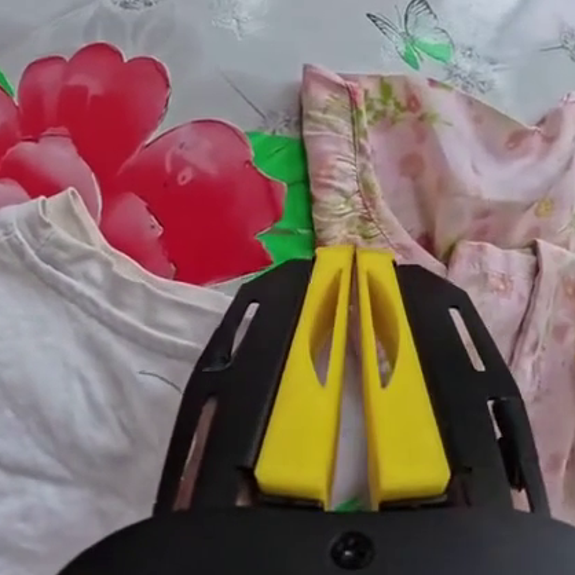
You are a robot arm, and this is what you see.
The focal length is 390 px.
[request] What depth does the camera see point (132,391) at? Answer in a sentence.
[reply] From where the picture was taken, point (132,391) is about 6 in away.
[request] How much distance lies between point (132,391) and point (520,26), point to point? Answer in a sentence.
[reply] The straight-line distance between point (132,391) and point (520,26) is 13 in.
[request] does point (222,10) sit further than 4.1 in away from the lens
Return a boolean.
[reply] True
